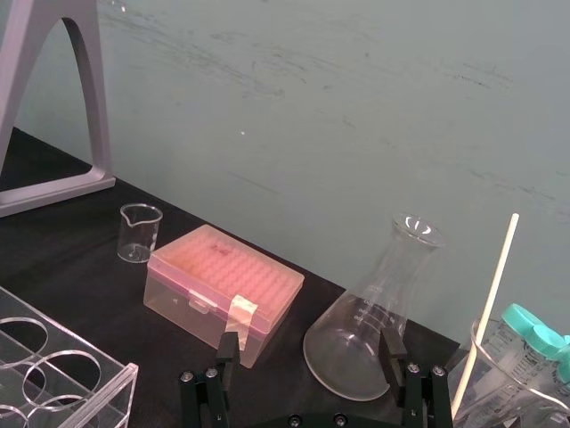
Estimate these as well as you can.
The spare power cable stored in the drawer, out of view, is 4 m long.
hey which is further back, the capped vials at pixel [533, 333] or the point at [396, 99] the point at [396, 99]
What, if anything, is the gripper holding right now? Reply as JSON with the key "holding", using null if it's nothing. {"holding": null}
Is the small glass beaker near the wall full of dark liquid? No, the small beaker looks empty.
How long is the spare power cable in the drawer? 4 m long
how far between the capped vials at pixel [533, 333] and the flask at pixel [361, 331] approx. 12.0 cm
From this vantage point, how far off is the flask at pixel [361, 331]? approx. 27.2 cm
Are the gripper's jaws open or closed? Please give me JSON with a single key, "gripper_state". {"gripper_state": "open"}
